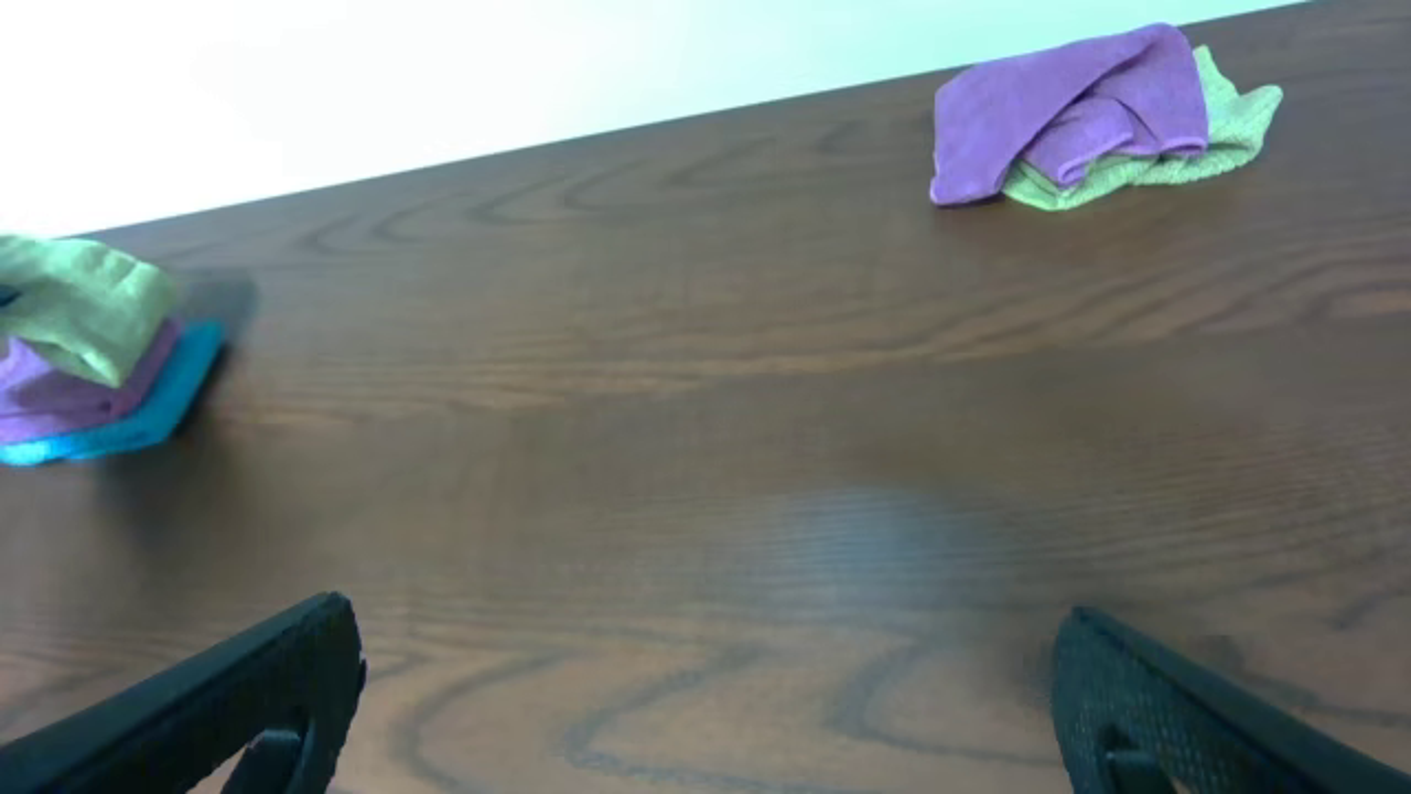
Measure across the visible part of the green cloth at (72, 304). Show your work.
True span ≈ 9.4 cm
Edges: (48, 362), (98, 244)
Apparent span = √((98 - 48)² + (362 - 244)²) = 128 px
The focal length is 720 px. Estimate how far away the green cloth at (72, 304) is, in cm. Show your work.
Distance = focal length × true span / apparent span = 720 × 9.4 / 128 = 52.9 cm
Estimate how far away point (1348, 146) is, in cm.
48.4
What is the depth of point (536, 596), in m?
0.42
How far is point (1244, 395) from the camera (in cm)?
39.2
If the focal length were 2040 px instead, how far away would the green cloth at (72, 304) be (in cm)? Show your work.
Distance = focal length × true span / apparent span = 2040 × 9.4 / 128 = 149.8 cm
